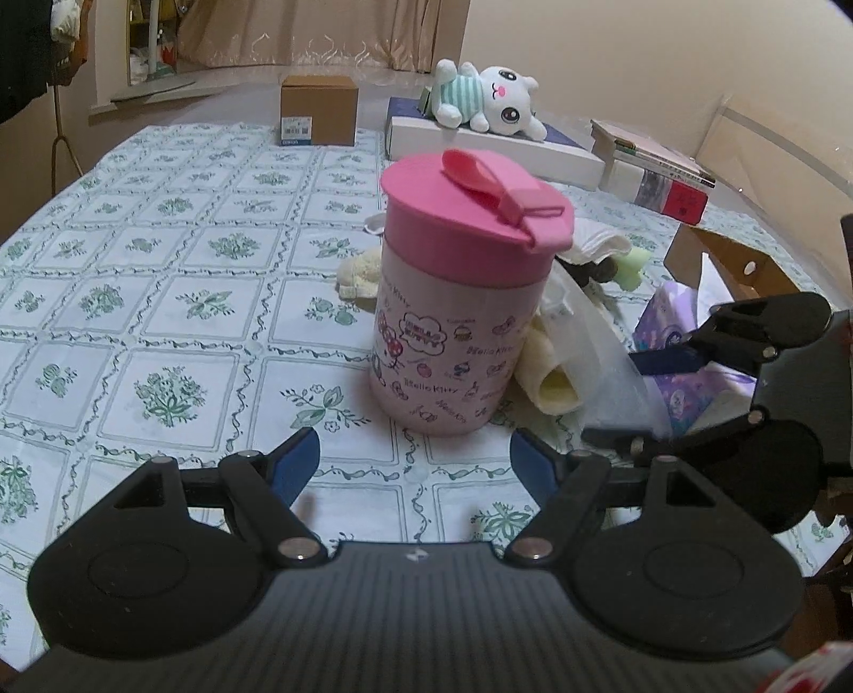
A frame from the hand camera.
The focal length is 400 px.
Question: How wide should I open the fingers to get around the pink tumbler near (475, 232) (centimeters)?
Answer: 7.6 centimeters

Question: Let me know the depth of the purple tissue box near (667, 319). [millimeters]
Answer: 268 millimeters

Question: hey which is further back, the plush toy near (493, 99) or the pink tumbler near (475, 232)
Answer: the plush toy

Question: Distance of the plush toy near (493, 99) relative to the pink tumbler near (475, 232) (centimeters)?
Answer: 49.9 centimeters

